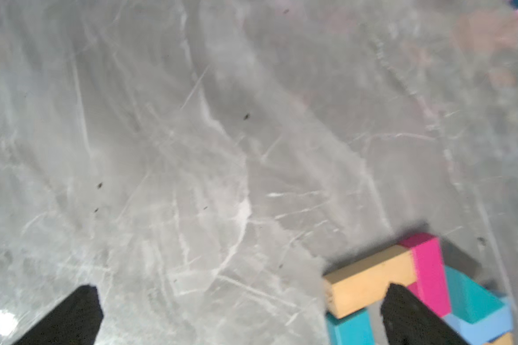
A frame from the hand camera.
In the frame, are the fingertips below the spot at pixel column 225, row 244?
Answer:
yes
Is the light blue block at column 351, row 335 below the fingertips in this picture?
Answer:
yes
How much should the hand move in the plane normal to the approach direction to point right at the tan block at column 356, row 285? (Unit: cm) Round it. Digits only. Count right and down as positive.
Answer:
(+8, +11)
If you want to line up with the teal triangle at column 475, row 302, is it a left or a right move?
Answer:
right
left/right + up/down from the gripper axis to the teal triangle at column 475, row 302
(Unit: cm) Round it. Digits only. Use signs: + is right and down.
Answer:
(+18, +13)
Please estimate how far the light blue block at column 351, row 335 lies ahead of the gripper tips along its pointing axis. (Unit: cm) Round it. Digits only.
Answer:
7
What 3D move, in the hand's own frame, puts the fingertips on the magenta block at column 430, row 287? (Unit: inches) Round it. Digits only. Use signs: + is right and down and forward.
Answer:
(+6, +5, +4)
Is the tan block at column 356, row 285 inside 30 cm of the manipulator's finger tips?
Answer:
yes
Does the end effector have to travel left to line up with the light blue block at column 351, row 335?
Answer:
no
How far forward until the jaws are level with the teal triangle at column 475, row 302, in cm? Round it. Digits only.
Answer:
9
